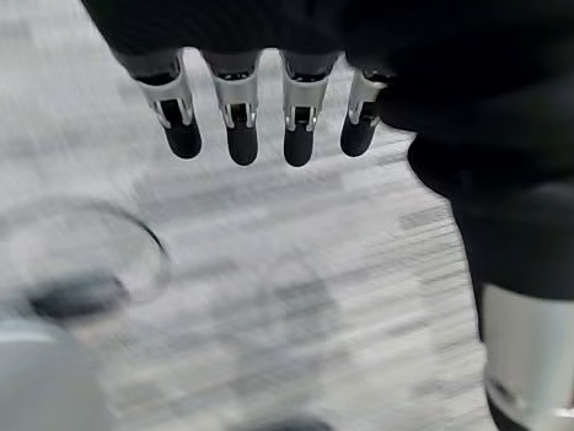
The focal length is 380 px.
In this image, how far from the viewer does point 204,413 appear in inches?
23.94

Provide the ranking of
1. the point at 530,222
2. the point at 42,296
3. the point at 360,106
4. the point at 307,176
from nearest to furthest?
the point at 530,222 → the point at 360,106 → the point at 42,296 → the point at 307,176

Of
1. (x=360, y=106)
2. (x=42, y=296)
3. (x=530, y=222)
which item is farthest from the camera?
(x=42, y=296)

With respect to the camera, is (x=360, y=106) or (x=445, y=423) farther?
(x=445, y=423)

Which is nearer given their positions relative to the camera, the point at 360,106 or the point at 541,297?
the point at 541,297

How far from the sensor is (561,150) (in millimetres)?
53

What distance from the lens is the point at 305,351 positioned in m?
0.669

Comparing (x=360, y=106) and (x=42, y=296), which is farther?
(x=42, y=296)

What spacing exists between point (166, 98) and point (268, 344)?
1.875ft

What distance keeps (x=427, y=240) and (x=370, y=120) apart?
25.83 inches

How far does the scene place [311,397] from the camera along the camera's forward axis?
2.182ft

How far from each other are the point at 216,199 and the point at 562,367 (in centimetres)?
59.9

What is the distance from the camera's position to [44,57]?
60.8 centimetres

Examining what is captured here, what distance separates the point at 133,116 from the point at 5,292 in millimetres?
323

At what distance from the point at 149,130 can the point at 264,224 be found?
0.239 m

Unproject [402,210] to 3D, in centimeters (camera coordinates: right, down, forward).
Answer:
(22.7, -1.0, 75.3)

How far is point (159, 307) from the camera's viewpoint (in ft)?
1.985

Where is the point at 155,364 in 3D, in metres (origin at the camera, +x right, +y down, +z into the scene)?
(-0.209, 0.236, 0.596)

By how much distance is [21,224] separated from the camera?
1.876 ft

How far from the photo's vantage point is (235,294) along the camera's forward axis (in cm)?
64.3

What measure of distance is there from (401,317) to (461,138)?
2.393 feet

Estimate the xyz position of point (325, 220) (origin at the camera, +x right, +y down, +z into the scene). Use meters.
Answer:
(0.069, 0.009, 0.702)

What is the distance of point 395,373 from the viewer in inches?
28.26
